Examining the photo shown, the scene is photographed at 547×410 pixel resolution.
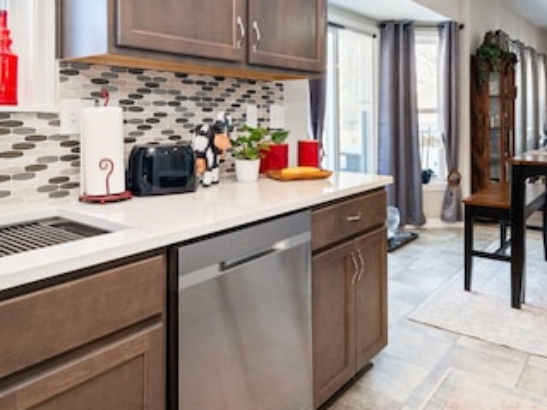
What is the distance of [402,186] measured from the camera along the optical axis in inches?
181

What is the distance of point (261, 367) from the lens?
150cm

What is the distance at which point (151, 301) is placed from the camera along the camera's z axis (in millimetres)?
1162

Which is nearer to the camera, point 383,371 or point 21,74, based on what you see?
point 21,74

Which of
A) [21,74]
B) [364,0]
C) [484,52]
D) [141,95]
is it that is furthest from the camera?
[484,52]

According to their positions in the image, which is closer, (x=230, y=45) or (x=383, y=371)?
(x=230, y=45)

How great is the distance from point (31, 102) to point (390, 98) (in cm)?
357

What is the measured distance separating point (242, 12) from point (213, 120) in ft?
1.70

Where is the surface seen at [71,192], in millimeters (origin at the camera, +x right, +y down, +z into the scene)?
(-696, -49, 1614)

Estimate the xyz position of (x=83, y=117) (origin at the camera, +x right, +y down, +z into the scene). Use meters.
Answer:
(-0.62, -0.29, 1.49)

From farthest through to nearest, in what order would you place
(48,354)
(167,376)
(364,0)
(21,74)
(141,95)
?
1. (364,0)
2. (141,95)
3. (21,74)
4. (167,376)
5. (48,354)

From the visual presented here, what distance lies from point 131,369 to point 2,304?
0.36 metres

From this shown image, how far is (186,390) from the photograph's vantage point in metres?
1.27

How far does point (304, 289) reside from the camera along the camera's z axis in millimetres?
1648

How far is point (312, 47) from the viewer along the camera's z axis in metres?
2.08

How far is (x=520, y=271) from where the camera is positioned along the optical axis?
289 cm

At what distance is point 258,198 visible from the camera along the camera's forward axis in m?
1.66

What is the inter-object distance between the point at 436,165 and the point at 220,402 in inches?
165

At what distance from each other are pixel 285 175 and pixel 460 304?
1582mm

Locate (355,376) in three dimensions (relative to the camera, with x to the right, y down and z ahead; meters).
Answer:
(0.36, 0.74, 2.20)

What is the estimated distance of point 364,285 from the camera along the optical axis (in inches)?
81.3

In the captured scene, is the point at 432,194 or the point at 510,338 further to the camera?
the point at 432,194

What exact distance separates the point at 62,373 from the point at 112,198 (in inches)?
26.7
